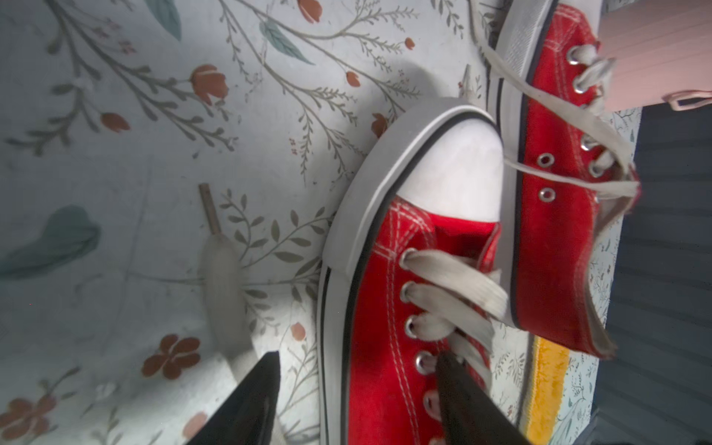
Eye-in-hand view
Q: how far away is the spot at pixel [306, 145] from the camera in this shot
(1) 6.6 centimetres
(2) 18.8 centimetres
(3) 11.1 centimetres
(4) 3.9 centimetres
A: (3) 11.1 centimetres
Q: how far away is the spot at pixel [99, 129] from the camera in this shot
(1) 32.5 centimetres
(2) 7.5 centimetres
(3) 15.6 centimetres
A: (2) 7.5 centimetres
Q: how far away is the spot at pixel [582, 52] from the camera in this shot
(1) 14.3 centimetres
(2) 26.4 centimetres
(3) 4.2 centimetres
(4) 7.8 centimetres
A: (1) 14.3 centimetres
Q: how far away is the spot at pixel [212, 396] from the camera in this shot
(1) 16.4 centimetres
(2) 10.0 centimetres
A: (2) 10.0 centimetres
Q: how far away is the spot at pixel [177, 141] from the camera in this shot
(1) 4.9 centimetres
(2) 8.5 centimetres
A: (2) 8.5 centimetres
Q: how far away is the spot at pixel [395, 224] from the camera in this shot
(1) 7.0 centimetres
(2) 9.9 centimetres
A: (2) 9.9 centimetres
